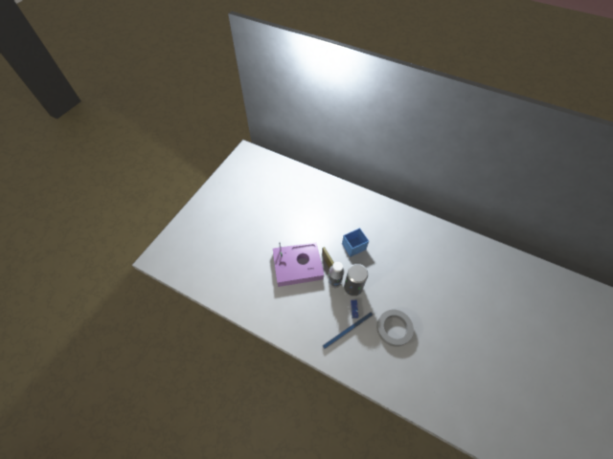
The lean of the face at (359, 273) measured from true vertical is 90°.
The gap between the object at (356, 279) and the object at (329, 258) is 2.0 inches.
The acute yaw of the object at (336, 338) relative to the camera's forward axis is 56°.
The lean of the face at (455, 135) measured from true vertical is 0°.
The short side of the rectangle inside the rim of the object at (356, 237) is 2.3 inches.
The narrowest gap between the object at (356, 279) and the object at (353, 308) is 0.7 inches.
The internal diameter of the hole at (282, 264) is 1.0 inches.
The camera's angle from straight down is 32°.
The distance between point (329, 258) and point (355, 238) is 6.7 inches.
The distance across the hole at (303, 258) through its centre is 1.8 inches.
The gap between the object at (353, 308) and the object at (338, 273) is 2.5 inches.
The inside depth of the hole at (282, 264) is 0.4 inches.
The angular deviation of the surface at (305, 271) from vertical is 89°.
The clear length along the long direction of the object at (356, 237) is 2.6 inches.
